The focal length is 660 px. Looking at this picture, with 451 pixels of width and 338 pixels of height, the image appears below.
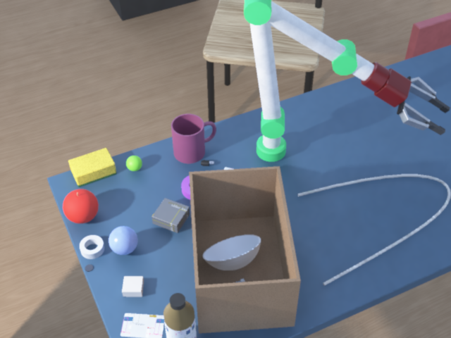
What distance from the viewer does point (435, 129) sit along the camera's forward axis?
1581mm

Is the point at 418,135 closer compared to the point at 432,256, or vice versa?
the point at 432,256

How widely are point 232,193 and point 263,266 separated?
17.9cm

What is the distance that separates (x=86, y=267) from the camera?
4.844 ft

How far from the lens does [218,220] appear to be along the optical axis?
156.4 cm

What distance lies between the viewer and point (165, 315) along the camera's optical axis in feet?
4.15

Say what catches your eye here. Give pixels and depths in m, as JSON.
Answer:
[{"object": "ball", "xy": [134, 163], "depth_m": 1.651}, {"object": "sponge", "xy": [92, 167], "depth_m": 1.637}]

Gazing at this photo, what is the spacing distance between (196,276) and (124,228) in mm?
285

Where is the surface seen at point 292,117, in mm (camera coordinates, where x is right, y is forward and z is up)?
(185, 1813, 143)

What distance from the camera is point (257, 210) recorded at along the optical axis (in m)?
1.55

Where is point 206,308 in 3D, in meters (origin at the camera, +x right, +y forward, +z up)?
(-0.037, 1.295, -0.274)

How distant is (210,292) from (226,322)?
121 mm

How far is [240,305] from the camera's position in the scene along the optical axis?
129.9cm

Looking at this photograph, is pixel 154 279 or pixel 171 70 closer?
pixel 154 279

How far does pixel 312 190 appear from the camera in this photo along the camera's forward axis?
1.62 meters

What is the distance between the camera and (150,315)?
1.40 meters

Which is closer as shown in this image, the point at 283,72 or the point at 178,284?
the point at 178,284

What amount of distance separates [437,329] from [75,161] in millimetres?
1341
